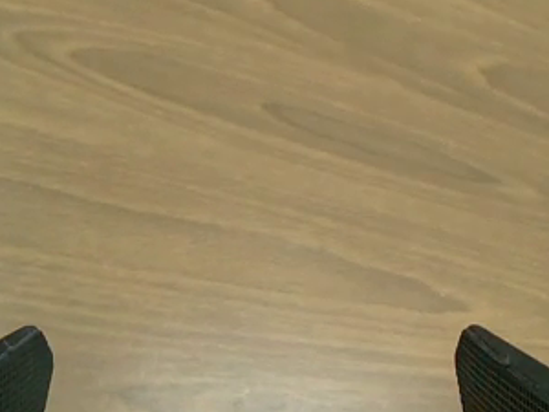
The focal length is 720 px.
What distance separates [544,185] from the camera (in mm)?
445

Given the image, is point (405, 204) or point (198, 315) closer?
point (198, 315)

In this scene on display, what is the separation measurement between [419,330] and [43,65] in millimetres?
222

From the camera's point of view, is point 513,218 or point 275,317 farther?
point 513,218

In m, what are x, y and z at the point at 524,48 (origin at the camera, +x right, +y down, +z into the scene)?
(0.165, -0.103, 0.478)

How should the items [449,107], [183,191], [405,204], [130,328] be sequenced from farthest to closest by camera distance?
[449,107] → [405,204] → [183,191] → [130,328]

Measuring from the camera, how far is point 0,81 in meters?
0.31

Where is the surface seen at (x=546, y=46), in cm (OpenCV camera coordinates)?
(18.4, -10.7, 48.9)

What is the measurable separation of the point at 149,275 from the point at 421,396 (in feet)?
0.49

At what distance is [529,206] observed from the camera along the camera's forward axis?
43.3cm

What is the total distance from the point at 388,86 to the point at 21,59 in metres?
0.20

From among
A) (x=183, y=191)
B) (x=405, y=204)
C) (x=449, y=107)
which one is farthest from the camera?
(x=449, y=107)

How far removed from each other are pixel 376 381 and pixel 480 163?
0.15 m

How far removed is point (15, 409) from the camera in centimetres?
13.0

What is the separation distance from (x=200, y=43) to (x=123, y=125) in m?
0.06

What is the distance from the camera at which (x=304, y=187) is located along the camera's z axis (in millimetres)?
362

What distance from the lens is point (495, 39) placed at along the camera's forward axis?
1.532 ft

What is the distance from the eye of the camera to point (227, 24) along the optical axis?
0.37 meters

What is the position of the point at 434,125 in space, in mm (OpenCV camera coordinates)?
(93, -46, 418)

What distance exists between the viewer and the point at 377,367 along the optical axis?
1.141 ft

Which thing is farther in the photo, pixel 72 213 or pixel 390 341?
pixel 390 341

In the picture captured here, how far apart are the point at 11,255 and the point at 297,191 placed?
140mm

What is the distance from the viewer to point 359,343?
1.140 feet
